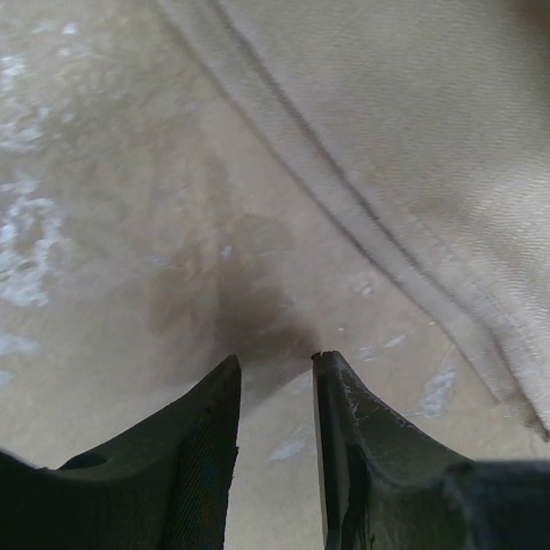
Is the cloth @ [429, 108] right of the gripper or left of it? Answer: I'd say right.
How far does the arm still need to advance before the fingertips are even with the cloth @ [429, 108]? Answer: Estimated 4.8 centimetres.
